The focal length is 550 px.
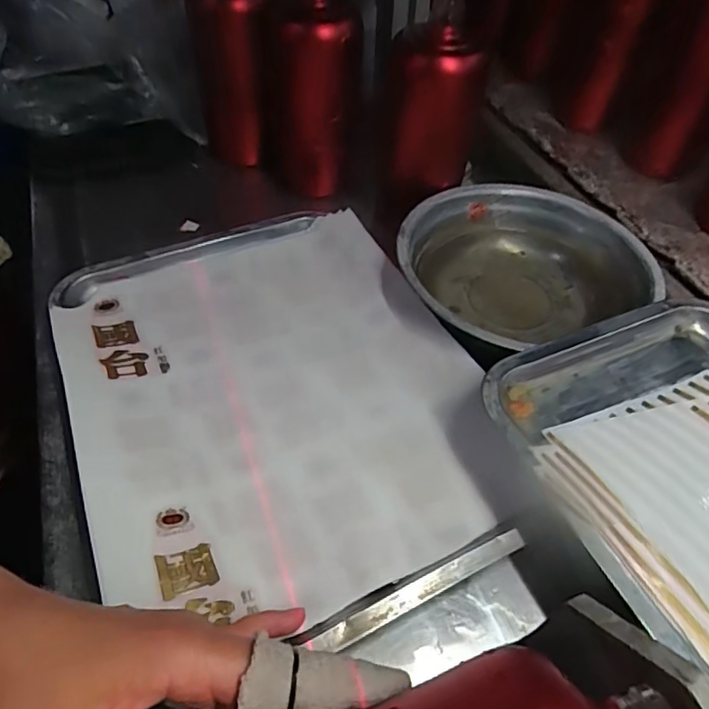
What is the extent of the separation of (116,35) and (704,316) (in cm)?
63.6

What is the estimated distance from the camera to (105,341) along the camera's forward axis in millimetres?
406

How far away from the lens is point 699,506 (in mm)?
304

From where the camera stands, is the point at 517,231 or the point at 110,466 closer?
the point at 110,466

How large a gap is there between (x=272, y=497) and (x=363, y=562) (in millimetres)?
68

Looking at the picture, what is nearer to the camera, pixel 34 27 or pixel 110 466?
pixel 110 466

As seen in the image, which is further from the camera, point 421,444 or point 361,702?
point 421,444

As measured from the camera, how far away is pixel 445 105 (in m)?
0.484

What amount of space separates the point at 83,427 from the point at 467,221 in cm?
36.5

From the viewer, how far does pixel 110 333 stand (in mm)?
412

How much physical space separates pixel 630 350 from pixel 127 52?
1.879ft

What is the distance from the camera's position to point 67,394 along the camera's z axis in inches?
14.08

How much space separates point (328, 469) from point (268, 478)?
0.039 m

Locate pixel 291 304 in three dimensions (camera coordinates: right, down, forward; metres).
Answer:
(-0.051, -0.041, 0.442)

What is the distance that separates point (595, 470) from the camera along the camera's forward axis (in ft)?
1.033

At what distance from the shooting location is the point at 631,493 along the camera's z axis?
307 millimetres

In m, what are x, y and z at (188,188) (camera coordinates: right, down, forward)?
(-0.178, -0.178, 0.586)

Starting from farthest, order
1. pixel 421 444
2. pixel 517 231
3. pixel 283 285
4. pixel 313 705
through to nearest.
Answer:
pixel 517 231, pixel 283 285, pixel 421 444, pixel 313 705

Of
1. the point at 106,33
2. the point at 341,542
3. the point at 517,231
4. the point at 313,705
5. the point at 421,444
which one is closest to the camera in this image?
the point at 313,705

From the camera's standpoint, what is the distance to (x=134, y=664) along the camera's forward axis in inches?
7.44

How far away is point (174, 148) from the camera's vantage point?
571 mm

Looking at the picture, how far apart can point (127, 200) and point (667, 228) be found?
54.4cm

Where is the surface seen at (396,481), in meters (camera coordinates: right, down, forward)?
(0.027, 0.082, 0.354)
